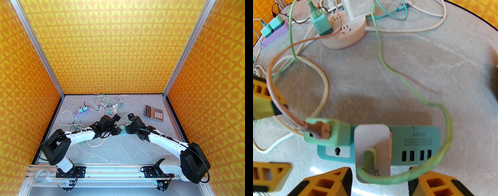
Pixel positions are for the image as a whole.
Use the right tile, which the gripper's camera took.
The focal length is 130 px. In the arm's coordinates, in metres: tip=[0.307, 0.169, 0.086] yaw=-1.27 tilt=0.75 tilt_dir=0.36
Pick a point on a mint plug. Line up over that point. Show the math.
Mint plug: at (341, 132)
Going straight down, the gripper lands at: (379, 168)
Gap right in the image ≈ -0.036 m
Gap up in the image ≈ 0.030 m
Image right, in the arm's axes = (cos(yaw), sin(yaw)) = (cos(-1.27), sin(-1.27)) = (0.296, -0.955)
Image up, in the arm's axes = (-sin(yaw), cos(yaw)) = (0.955, 0.296)
Move = gap right × image right + gap up × image up = -0.036 × (0.296, -0.955) + 0.030 × (0.955, 0.296) = (0.018, 0.043) m
New position = tip + move = (0.307, 0.169) + (0.018, 0.043) = (0.325, 0.212) m
Distance to move = √(0.018² + 0.043²) = 0.047 m
Lined up before moving (within 0.02 m)? 0.047 ≥ 0.02, so no
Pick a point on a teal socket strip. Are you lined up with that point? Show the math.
Teal socket strip: at (415, 137)
Going straight down, the gripper lands at: (379, 168)
Gap right in the image ≈ 0.040 m
Gap up in the image ≈ 0.025 m
Image right, in the arm's axes = (cos(yaw), sin(yaw)) = (cos(-1.27), sin(-1.27)) = (0.296, -0.955)
Image up, in the arm's axes = (-sin(yaw), cos(yaw)) = (0.955, 0.296)
Move = gap right × image right + gap up × image up = 0.040 × (0.296, -0.955) + 0.025 × (0.955, 0.296) = (0.036, -0.031) m
New position = tip + move = (0.307, 0.169) + (0.036, -0.031) = (0.343, 0.138) m
Distance to move = √(0.036² + (-0.031)²) = 0.048 m
Lined up (within 0.02 m)? 0.048 ≥ 0.02, so no
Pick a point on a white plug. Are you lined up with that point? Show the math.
White plug: at (373, 141)
Going straight down, the gripper lands at: (379, 168)
Gap right in the image ≈ -0.005 m
Gap up in the image ≈ 0.022 m
Image right, in the arm's axes = (cos(yaw), sin(yaw)) = (cos(-1.27), sin(-1.27)) = (0.296, -0.955)
Image up, in the arm's axes = (-sin(yaw), cos(yaw)) = (0.955, 0.296)
Move = gap right × image right + gap up × image up = -0.005 × (0.296, -0.955) + 0.022 × (0.955, 0.296) = (0.020, 0.011) m
New position = tip + move = (0.307, 0.169) + (0.020, 0.011) = (0.327, 0.180) m
Distance to move = √(0.020² + 0.011²) = 0.023 m
Lined up (within 0.02 m)? 0.023 ≥ 0.02, so no
